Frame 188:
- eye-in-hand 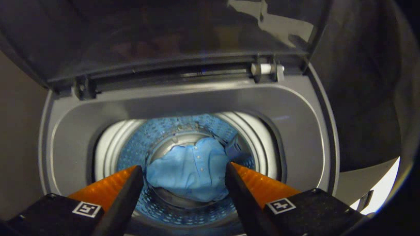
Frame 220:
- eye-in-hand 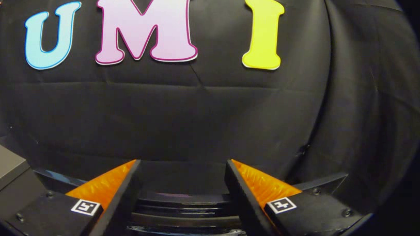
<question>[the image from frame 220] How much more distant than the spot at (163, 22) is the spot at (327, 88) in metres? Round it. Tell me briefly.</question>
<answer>Around 0.16 m deeper.</answer>
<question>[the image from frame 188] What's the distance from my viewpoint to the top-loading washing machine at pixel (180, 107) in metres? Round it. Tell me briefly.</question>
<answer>Around 0.20 m.</answer>
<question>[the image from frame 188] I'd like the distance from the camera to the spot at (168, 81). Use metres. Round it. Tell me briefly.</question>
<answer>Close to 0.18 m.</answer>
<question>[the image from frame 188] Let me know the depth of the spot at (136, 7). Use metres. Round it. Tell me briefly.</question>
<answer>I'd estimate 0.10 m.</answer>
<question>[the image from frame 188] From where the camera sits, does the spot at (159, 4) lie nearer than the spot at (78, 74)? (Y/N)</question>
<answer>Y</answer>
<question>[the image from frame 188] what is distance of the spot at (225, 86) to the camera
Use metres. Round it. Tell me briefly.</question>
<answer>It's 0.18 m away.</answer>
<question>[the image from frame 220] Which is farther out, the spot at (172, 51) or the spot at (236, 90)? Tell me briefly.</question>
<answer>The spot at (236, 90), it's more distant.</answer>
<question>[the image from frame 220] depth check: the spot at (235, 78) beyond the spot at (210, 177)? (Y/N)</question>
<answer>N</answer>
